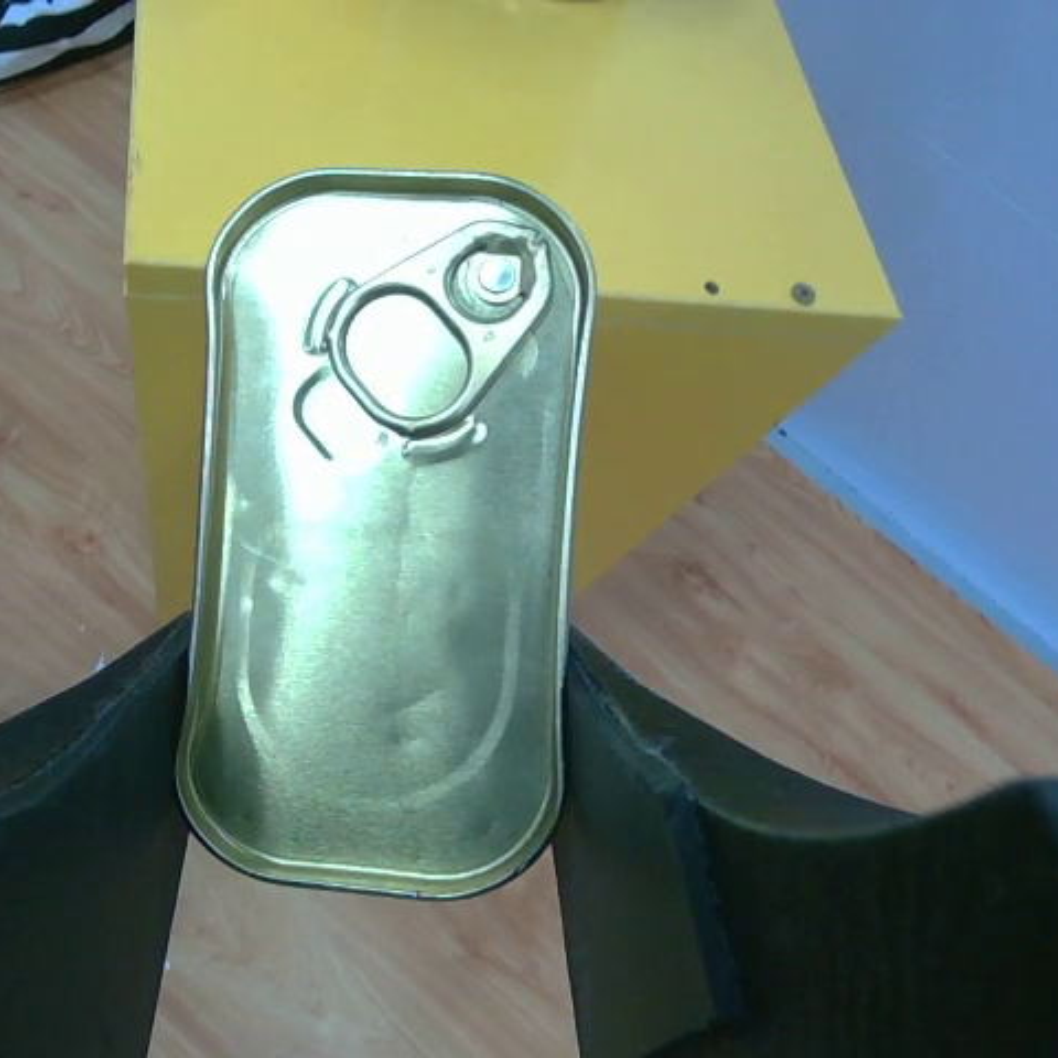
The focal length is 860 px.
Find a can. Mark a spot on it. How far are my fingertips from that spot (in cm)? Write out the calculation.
Where the fingertips would meet: pixel (373, 636), depth ≈ 14.9 cm
Can: pixel (400, 318), depth ≈ 12.1 cm
Forward = object depth − fingertip depth = 12.1 − 14.9 = -2.8 cm
Right of the fingertips ≈ 0.5 cm
Down from the fingertips ≈ -4.8 cm
Total distance = √(forward² + right² + down²) = √((-2.8)² + 0.5² + (-4.8)²) = 5.6 cm
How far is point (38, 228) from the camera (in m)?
0.621
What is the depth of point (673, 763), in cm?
8.3
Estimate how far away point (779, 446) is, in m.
0.715
